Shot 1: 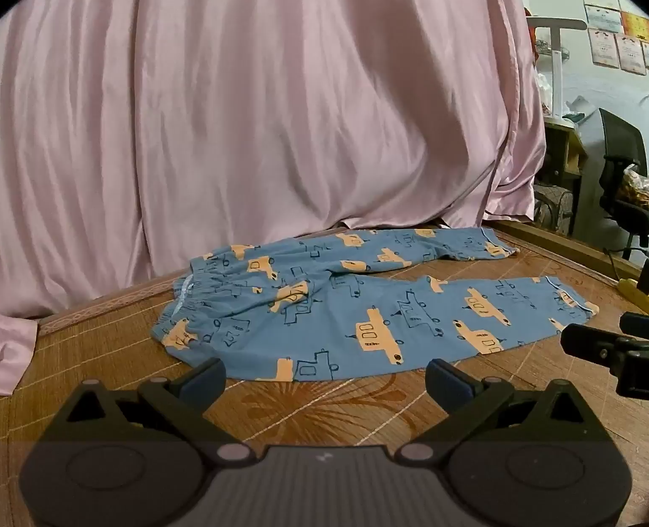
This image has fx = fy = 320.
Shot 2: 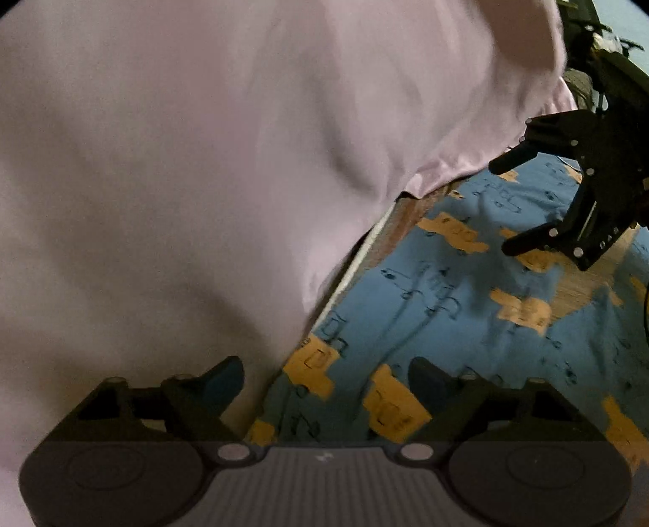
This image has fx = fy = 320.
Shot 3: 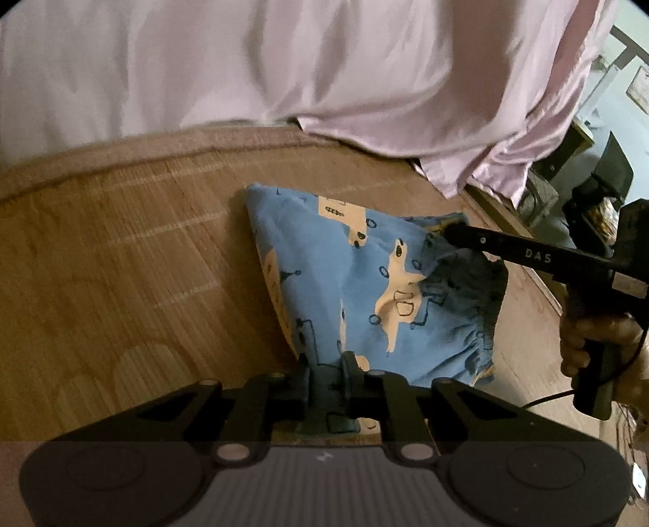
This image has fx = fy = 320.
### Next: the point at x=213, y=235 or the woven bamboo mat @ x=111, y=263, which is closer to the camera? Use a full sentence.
Between the point at x=213, y=235 and the woven bamboo mat @ x=111, y=263, the one more in the foreground is the woven bamboo mat @ x=111, y=263.

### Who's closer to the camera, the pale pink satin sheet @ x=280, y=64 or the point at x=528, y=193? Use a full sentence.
The nearer to the camera, of the pale pink satin sheet @ x=280, y=64 and the point at x=528, y=193, is the pale pink satin sheet @ x=280, y=64.

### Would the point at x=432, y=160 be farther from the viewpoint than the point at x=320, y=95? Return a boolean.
True

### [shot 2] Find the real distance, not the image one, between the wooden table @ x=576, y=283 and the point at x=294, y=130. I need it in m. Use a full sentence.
From the wooden table @ x=576, y=283 to the point at x=294, y=130 it is 0.296 m.

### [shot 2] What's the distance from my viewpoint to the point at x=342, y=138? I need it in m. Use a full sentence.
The distance between the lens and the point at x=342, y=138 is 0.285 m.

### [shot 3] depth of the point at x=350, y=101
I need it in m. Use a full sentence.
The distance between the camera and the point at x=350, y=101 comes out to 0.417 m.

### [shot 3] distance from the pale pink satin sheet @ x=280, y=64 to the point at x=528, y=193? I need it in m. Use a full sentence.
The pale pink satin sheet @ x=280, y=64 and the point at x=528, y=193 are 0.604 m apart.

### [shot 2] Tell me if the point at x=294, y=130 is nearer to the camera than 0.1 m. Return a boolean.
False

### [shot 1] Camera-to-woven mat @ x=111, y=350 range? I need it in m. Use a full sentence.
The woven mat @ x=111, y=350 appears at a camera distance of 0.309 m.

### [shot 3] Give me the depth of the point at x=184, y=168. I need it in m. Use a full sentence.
The camera sees the point at x=184, y=168 at a depth of 0.281 m.

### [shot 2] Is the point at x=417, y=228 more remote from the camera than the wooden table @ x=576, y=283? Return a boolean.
True

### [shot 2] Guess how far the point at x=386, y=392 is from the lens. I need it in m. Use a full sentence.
The estimated depth of the point at x=386, y=392 from the camera is 0.216 m.

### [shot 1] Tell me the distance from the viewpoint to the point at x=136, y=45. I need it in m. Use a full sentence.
The point at x=136, y=45 has a depth from the camera of 0.337 m.

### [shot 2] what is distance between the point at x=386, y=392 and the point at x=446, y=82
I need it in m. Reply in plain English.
Straight-line distance, the point at x=386, y=392 to the point at x=446, y=82: 0.362 m.

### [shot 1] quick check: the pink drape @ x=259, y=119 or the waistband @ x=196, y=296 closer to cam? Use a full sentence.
Of the pink drape @ x=259, y=119 and the waistband @ x=196, y=296, the lower depth value goes to the waistband.

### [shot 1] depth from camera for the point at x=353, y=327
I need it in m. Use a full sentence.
From the look of it, the point at x=353, y=327 is 0.376 m from the camera.

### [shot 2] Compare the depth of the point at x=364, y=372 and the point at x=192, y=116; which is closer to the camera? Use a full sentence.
Checking the point at x=364, y=372 against the point at x=192, y=116, the one with less depth is the point at x=192, y=116.

